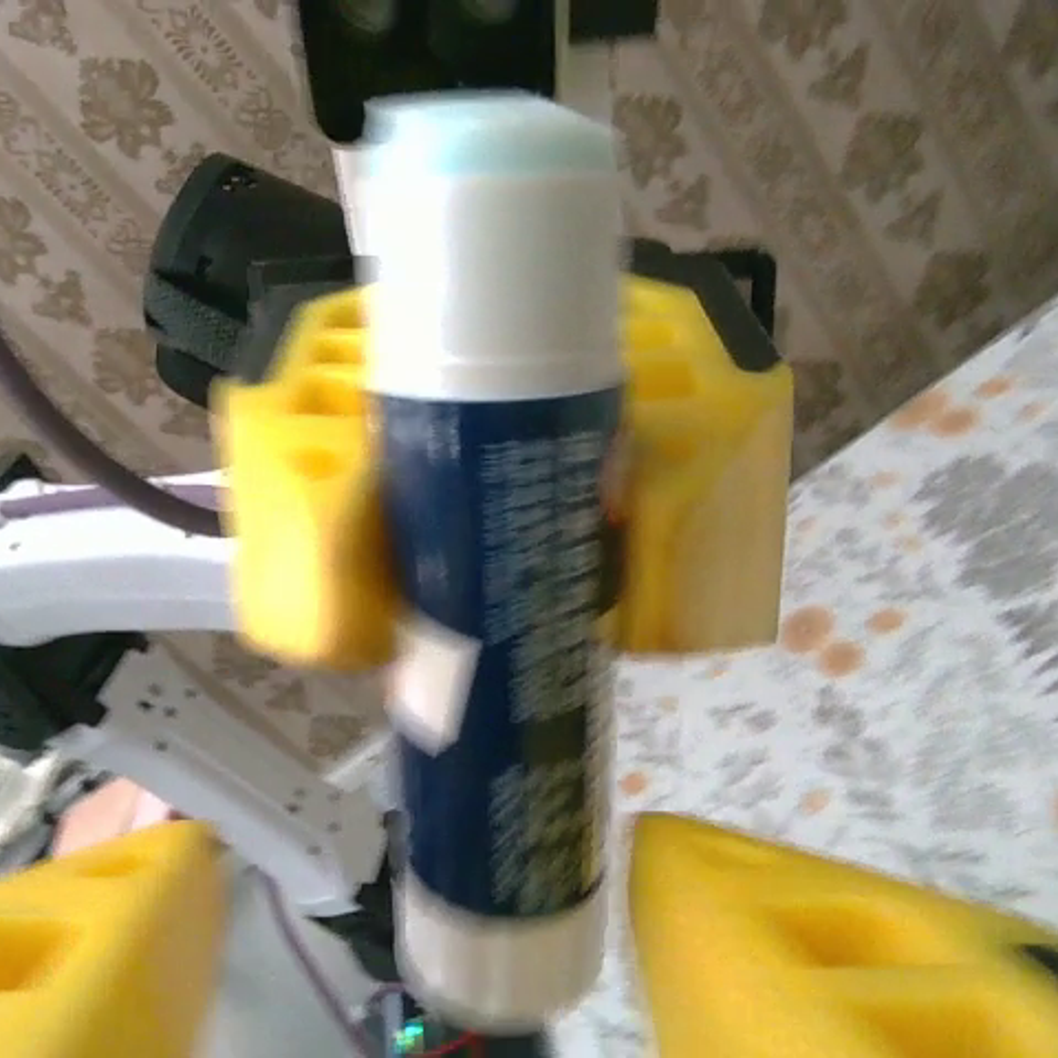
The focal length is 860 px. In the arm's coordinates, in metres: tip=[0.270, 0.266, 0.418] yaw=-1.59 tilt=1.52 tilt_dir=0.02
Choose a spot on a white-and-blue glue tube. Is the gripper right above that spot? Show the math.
White-and-blue glue tube: at (490, 203)
Going straight down, the gripper lands at: (422, 856)
Error right in the image ≈ 0.046 m
Error up in the image ≈ 0.007 m
Image right, in the arm's axes = (cos(yaw), sin(yaw)) = (cos(-1.59), sin(-1.59)) = (-0.019, -1.000)
Image up, in the arm's axes = (-sin(yaw), cos(yaw)) = (1.000, -0.019)
Move = error right × image right + error up × image up = 0.046 × (-0.019, -1.000) + 0.007 × (1.000, -0.019) = (0.006, -0.046) m
New position = tip + move = (0.270, 0.266) + (0.006, -0.046) = (0.276, 0.220) m
Distance to move = √(0.006² + (-0.046)²) = 0.046 m
Lined up (within 0.02 m)? 0.046 ≥ 0.02, so no
